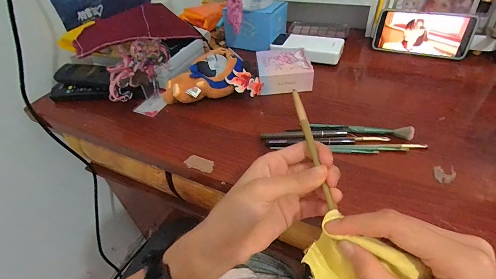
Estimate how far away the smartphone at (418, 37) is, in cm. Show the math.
Edges: (376, 30), (473, 38)
True span parallel to the image plane ≈ 19.2 cm
Span in pixels = √((473 − 376)² + (38 − 30)²) = 97 px
Focal length ≈ 270 px
Depth = focal length × true span ÷ span in pixels = 270 × 19.2 ÷ 97 = 53.4 cm
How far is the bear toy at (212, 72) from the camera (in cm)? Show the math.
Edges: (162, 94), (262, 84)
True span parallel to the image plane ≈ 17.8 cm
Span in pixels = √((262 − 162)² + (94 − 84)²) = 100 px
Depth = focal length × true span ÷ span in pixels = 270 × 17.8 ÷ 100 = 48.1 cm
